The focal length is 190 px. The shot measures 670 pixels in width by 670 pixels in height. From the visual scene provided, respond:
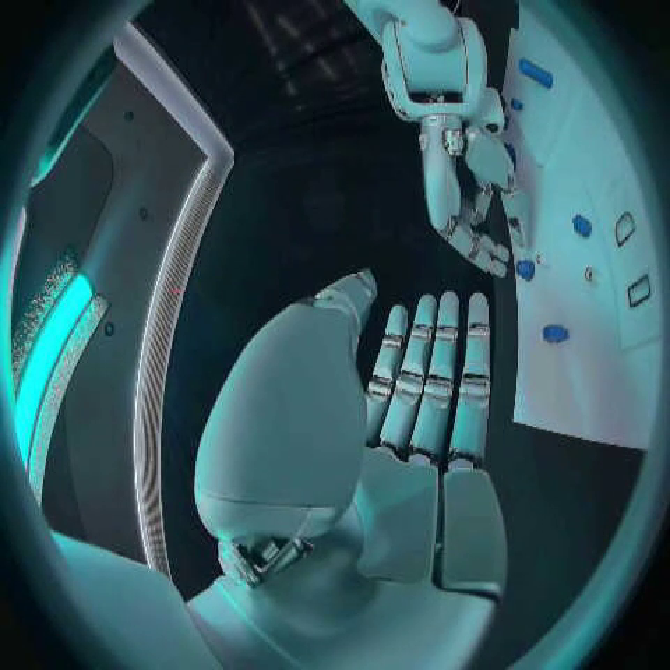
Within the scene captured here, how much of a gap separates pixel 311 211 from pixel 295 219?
98mm

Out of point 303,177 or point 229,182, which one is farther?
point 229,182

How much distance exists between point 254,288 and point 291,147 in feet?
2.969

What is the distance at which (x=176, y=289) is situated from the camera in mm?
1176

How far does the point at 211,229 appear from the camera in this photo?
123.7 centimetres

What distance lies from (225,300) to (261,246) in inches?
13.11

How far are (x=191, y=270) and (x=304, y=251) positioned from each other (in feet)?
3.654

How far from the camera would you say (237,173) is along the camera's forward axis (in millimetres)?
1281

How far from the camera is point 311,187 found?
909 millimetres

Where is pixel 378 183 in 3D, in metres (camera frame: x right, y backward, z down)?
(0.196, -0.769, -0.573)

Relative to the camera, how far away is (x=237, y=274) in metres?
0.985

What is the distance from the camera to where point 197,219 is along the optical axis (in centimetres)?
122.5

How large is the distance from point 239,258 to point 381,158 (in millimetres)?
916

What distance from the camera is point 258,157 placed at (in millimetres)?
1214

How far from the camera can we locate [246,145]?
1301 millimetres

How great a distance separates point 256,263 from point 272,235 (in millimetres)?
152

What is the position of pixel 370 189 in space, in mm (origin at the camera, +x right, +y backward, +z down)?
(156, -778, -549)

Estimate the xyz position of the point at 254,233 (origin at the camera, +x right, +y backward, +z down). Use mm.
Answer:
(-492, -1002, -485)

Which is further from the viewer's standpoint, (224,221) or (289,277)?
(224,221)

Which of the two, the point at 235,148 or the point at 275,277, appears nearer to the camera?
the point at 275,277

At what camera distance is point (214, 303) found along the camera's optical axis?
1.022 metres
